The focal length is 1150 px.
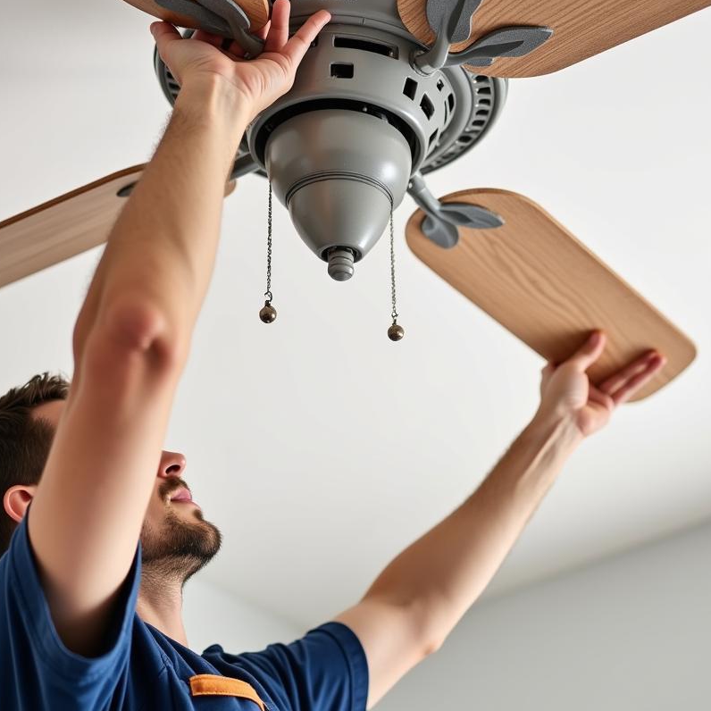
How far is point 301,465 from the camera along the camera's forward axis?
2.36 metres

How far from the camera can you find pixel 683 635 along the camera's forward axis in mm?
2655

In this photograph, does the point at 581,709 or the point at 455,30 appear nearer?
the point at 455,30

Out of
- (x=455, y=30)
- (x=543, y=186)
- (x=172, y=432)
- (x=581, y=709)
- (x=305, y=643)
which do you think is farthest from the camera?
(x=581, y=709)

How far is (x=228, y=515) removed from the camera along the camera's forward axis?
252 cm

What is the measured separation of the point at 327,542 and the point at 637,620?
75 centimetres

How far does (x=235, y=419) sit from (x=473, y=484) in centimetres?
60

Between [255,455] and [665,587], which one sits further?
[665,587]

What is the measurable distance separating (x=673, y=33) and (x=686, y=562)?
63.5 inches

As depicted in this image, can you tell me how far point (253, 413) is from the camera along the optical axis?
216cm

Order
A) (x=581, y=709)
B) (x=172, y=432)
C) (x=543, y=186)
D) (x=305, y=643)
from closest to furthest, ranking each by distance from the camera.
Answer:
(x=305, y=643) → (x=543, y=186) → (x=172, y=432) → (x=581, y=709)

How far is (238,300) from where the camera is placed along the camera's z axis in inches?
73.5

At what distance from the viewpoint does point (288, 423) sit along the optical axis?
221 cm

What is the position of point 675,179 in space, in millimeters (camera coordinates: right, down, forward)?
(472, -259, 1704)

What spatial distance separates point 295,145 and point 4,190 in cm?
67

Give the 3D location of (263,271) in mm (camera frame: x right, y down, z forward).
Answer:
(-144, -132, 1792)

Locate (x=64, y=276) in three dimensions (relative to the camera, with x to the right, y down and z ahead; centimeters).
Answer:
(-46, -12, 178)

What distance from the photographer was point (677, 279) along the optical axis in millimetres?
1910

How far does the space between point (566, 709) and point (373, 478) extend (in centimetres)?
79

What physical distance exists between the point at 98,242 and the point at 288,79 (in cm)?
46

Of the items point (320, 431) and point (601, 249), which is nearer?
point (601, 249)

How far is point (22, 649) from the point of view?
0.83 meters

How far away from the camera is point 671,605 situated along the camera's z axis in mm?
2718
